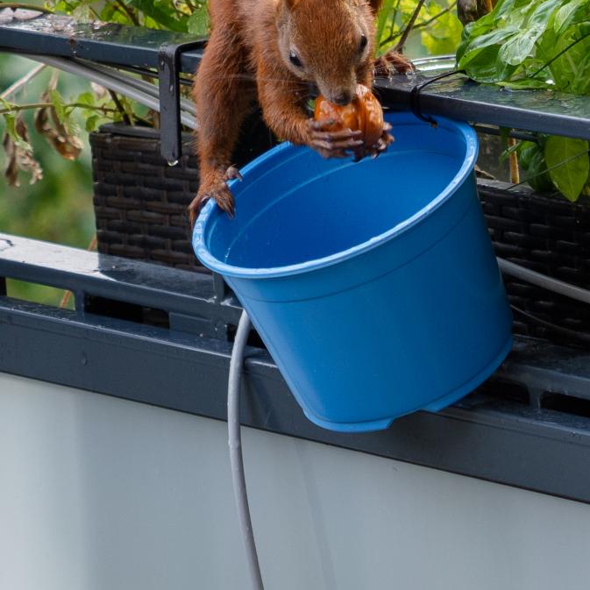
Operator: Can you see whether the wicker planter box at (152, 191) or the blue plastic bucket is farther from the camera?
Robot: the wicker planter box
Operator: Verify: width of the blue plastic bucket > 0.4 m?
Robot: no
